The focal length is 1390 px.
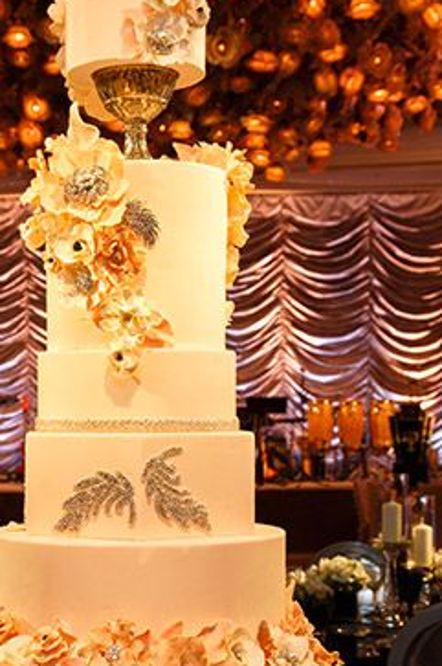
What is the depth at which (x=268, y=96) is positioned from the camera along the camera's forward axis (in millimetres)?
7241

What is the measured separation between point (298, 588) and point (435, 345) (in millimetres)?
10420

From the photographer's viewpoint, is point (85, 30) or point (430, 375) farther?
point (430, 375)

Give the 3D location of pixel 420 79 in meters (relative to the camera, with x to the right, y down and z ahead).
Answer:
(1.00, -1.26, 7.21)

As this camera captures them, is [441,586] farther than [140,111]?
Yes

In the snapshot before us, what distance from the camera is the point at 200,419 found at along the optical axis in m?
2.45

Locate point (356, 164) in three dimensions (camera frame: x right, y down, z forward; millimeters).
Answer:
(1130, -1404, 11933)

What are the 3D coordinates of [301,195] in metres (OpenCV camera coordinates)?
(0.88, -1.50, 15.55)

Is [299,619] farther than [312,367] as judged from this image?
No

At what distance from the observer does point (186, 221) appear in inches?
96.4

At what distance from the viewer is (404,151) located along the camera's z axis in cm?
1153

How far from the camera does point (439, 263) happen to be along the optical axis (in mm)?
15455

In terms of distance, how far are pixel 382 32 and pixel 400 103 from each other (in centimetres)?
86

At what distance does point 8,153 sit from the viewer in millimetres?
7723

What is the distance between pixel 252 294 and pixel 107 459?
1341 cm

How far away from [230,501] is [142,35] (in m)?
0.80

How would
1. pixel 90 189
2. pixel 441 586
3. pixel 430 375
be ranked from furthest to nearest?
pixel 430 375
pixel 441 586
pixel 90 189

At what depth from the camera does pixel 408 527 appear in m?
5.79

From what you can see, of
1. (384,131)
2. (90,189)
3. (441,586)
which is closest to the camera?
(90,189)

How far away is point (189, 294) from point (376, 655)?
269 cm

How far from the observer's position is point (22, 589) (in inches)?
92.9

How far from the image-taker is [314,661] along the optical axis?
237cm

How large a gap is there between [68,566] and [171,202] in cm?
65
